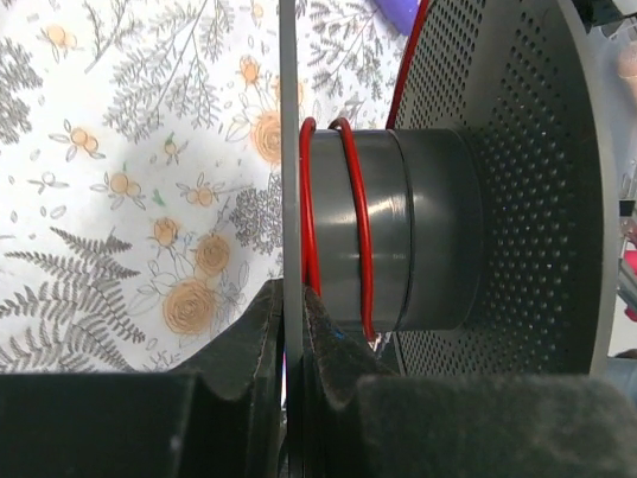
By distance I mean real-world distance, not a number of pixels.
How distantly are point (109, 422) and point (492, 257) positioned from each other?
140 millimetres

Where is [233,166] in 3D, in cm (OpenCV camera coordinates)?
(-6.4, -5.4, 34.7)

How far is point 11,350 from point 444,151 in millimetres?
261

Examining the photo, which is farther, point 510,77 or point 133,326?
point 133,326

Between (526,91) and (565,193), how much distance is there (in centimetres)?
3.5

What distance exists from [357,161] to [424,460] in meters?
0.131

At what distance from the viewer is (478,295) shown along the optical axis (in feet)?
0.521

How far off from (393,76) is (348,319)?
1.144 ft

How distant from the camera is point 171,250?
31.9 centimetres

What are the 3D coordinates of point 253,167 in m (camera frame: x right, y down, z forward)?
(-0.051, -0.055, 0.358)

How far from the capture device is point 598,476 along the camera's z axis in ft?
0.099

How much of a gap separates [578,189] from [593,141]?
12mm

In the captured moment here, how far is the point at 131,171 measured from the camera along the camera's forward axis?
30.0cm

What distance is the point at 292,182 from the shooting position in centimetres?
10.4

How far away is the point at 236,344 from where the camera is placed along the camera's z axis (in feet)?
0.305

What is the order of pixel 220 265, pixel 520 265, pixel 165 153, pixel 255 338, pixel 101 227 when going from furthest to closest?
pixel 220 265, pixel 165 153, pixel 101 227, pixel 520 265, pixel 255 338

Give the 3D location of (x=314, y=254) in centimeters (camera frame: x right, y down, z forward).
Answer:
(-0.1, 0.5, 14.6)

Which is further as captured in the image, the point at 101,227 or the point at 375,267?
the point at 101,227

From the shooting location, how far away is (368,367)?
0.082 meters

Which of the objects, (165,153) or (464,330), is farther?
(165,153)

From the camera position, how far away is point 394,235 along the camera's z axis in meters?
0.155

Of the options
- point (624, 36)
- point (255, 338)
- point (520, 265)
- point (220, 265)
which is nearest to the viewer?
point (255, 338)

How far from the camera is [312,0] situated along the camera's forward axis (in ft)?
1.277
